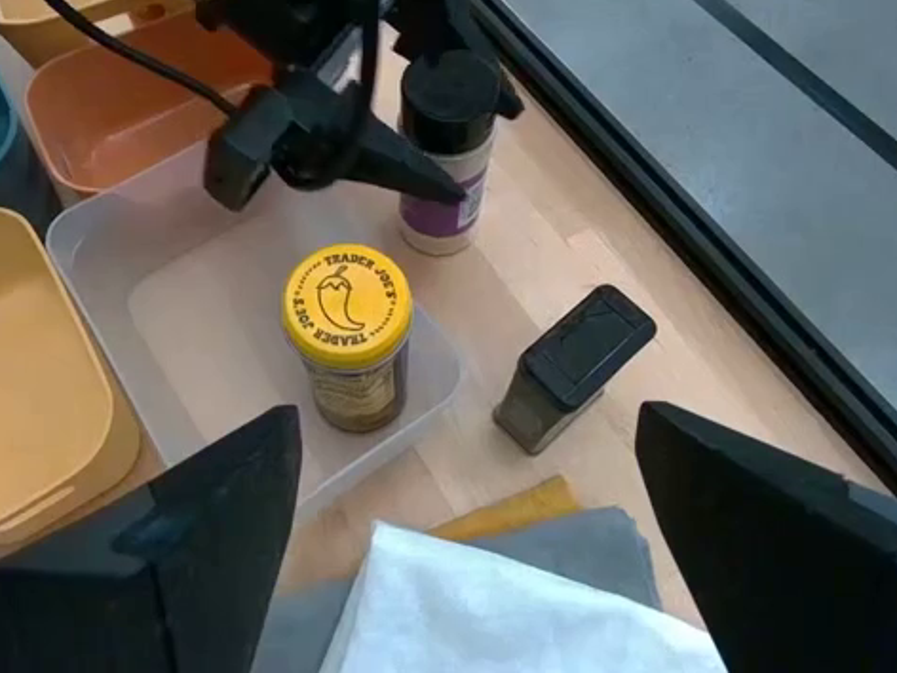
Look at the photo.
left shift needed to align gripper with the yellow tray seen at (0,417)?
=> Yes
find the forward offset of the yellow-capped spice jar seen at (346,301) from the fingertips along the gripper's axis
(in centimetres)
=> ~12 centimetres
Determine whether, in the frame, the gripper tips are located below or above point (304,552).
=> Above
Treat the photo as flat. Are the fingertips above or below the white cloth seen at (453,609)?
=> Above
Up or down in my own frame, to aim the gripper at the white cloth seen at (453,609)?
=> Down
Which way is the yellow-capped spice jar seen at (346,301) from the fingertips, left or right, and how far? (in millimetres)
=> 33 millimetres left
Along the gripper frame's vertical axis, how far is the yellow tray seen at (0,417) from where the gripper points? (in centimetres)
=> 10 centimetres down
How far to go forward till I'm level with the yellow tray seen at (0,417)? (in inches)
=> ~7 inches
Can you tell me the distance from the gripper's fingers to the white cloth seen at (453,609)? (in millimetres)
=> ~186 millimetres
